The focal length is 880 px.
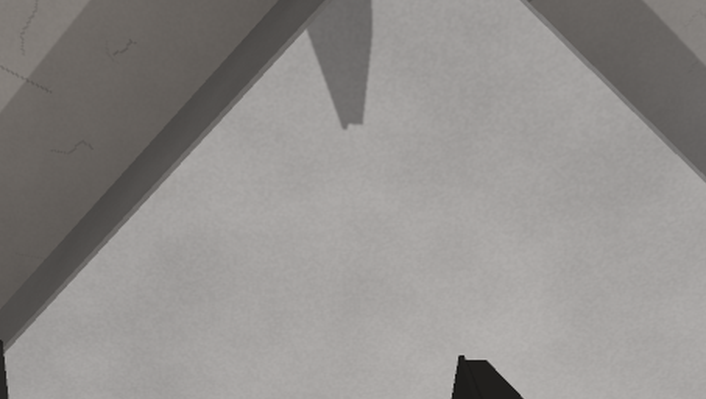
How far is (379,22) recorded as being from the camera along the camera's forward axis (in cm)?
14.9

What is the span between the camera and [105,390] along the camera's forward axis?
179 mm

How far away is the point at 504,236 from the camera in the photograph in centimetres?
17.1

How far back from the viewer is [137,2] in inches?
6.87

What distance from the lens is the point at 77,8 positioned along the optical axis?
17.4cm

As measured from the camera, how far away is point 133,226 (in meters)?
0.162

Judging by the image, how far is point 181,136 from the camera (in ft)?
0.549

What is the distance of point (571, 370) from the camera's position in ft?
0.614

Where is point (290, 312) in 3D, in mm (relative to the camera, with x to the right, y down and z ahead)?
(-12, 22, 174)
